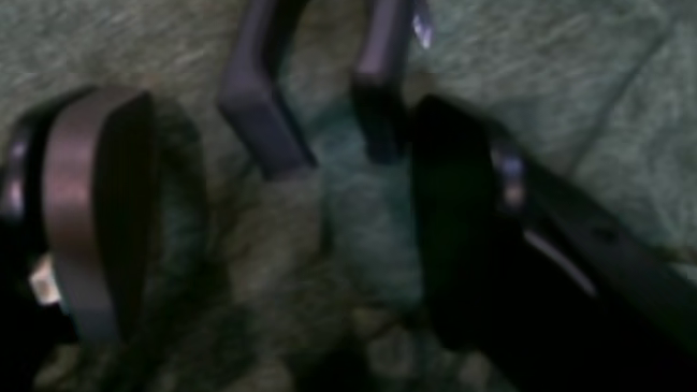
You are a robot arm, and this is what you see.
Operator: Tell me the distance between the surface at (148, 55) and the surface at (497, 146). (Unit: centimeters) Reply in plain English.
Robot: The real-world distance between the surface at (148, 55) and the surface at (497, 146) is approximately 6.9 cm.
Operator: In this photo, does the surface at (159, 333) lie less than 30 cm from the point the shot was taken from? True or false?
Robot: true
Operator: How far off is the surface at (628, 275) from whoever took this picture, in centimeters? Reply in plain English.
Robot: The depth of the surface at (628, 275) is 7.3 cm.
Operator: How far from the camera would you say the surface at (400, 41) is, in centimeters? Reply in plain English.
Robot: Along the camera's viewing axis, the surface at (400, 41) is 9.4 cm out.
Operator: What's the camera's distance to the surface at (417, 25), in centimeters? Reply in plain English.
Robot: The depth at the surface at (417, 25) is 11.1 cm.
